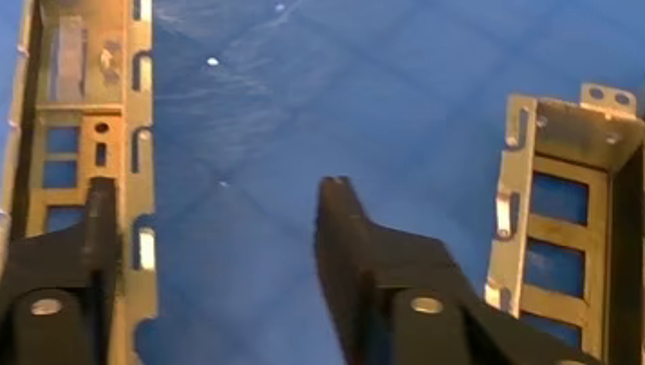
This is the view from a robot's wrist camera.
| the spot at pixel x=93, y=266 camera distance | 0.124 m. |
| depth to the spot at pixel x=235, y=340 | 0.182 m. |
| camera range to the spot at pixel x=613, y=56 | 0.254 m. |
| farther from camera (the spot at pixel x=589, y=161 vs the spot at pixel x=448, y=15) | The spot at pixel x=448, y=15. |
| depth of the spot at pixel x=559, y=214 | 0.212 m. |
